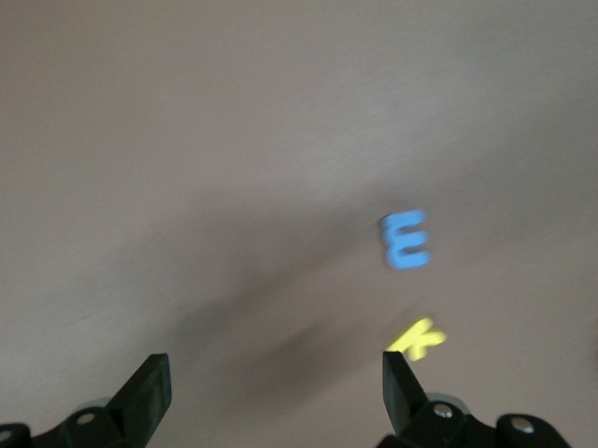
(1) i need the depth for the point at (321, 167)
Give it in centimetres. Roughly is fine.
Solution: 24 cm
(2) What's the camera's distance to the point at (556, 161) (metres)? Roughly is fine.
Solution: 0.24 m
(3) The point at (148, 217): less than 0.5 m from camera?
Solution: yep
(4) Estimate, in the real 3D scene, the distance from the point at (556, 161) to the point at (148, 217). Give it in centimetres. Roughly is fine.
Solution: 27 cm
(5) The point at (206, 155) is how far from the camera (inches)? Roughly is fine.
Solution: 9 in
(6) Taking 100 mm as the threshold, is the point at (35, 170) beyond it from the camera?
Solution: yep
